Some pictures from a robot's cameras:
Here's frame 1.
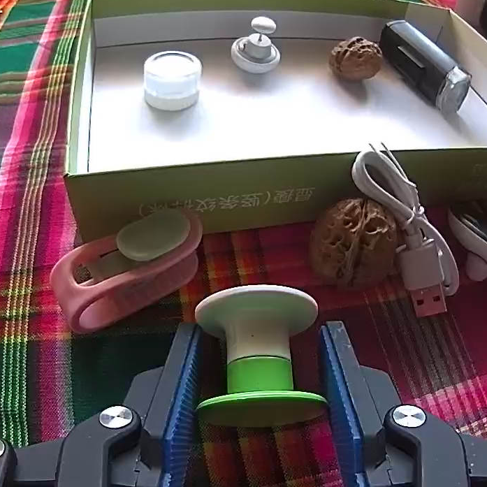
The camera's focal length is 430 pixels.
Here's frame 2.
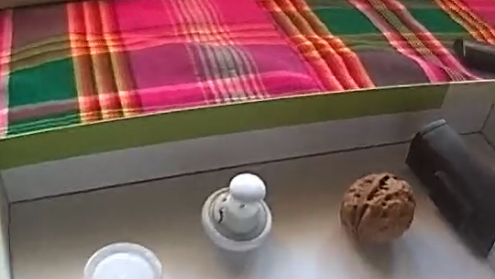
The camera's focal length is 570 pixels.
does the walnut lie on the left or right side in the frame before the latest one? Right
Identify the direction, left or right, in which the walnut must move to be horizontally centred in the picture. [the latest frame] Left
